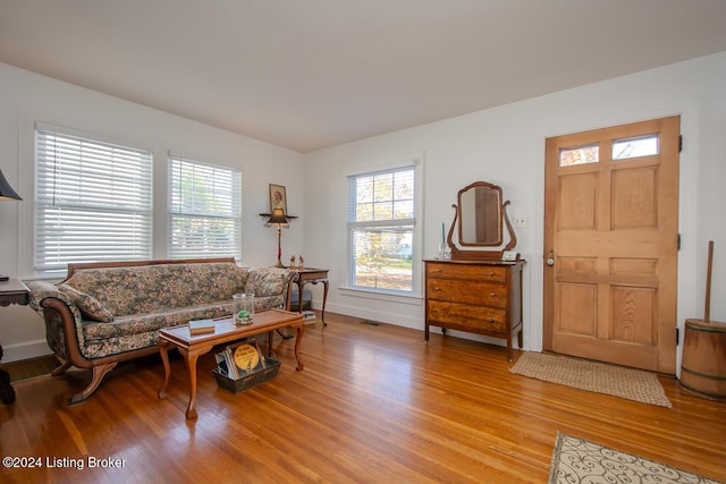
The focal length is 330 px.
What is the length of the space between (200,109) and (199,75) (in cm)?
86

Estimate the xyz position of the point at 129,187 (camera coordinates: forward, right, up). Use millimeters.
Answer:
(3516, -2514, 587)

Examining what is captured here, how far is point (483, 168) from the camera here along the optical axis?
3.67 metres

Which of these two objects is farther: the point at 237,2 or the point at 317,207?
the point at 317,207

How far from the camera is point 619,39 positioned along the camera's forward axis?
2.36 metres

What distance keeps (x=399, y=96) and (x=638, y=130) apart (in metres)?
2.13

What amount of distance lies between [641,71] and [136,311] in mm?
5006

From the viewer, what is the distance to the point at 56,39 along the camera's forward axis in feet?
7.94

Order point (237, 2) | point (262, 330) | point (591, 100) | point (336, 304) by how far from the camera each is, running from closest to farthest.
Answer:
point (237, 2)
point (262, 330)
point (591, 100)
point (336, 304)

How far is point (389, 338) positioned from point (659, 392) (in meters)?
2.30

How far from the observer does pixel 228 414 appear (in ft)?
6.77

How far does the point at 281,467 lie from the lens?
5.19 ft

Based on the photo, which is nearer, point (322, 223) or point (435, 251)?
point (435, 251)

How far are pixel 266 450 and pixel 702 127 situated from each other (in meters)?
3.87

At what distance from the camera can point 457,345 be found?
3.51 m

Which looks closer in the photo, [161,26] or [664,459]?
[664,459]

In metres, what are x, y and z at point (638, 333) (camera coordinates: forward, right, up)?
(2.82, 2.38, -0.80)

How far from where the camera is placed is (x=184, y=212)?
3.97m

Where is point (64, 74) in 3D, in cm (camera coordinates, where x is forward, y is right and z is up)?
(294, -270, 151)

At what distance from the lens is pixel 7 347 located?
281cm

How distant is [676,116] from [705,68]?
1.25 feet

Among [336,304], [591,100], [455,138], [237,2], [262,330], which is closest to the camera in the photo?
[237,2]

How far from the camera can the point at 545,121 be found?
3270 mm
